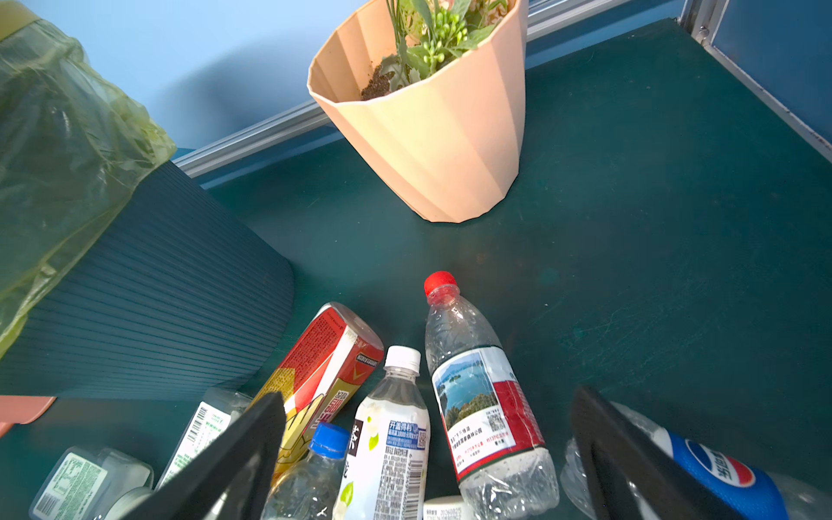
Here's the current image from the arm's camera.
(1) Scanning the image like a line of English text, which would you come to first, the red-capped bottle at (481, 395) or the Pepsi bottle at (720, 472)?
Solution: The red-capped bottle
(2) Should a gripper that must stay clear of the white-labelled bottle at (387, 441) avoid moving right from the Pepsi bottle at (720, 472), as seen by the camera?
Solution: No
